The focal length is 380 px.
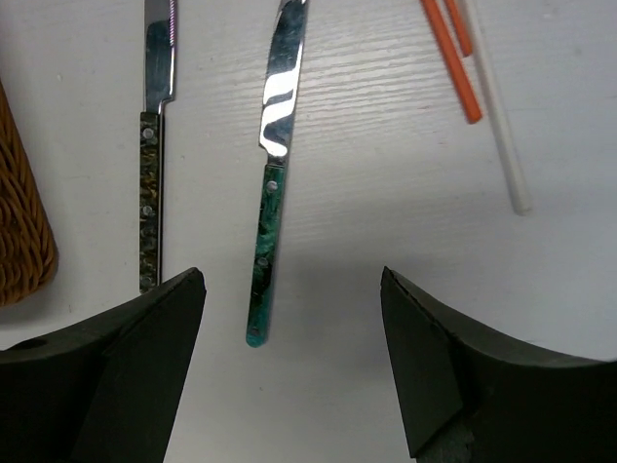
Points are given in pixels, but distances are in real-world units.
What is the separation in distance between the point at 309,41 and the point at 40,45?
0.163 m

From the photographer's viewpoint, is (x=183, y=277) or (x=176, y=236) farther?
(x=176, y=236)

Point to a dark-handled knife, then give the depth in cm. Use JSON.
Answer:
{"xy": [152, 173], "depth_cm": 22.8}

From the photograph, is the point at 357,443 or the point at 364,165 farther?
the point at 357,443

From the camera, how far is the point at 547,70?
0.634 feet

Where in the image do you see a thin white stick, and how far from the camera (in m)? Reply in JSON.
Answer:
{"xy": [498, 114], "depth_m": 0.199}

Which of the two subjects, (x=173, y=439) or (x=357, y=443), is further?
(x=173, y=439)

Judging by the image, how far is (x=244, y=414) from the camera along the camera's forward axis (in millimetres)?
262

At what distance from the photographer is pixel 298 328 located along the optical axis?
0.243 m

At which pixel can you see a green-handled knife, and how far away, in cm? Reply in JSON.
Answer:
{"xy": [269, 192], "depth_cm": 22.1}

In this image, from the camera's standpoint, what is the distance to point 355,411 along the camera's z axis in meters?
0.249

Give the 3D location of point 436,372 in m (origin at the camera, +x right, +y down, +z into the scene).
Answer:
(0.030, 0.033, 0.088)

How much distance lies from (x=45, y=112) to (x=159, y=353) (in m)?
0.210

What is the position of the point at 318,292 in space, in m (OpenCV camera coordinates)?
(0.006, 0.038, 0.236)

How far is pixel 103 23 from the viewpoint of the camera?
220 millimetres

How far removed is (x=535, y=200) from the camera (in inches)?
8.13

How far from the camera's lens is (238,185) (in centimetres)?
22.9

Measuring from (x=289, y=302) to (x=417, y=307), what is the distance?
0.144 metres

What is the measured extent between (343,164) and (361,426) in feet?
0.564

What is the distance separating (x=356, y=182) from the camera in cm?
21.9
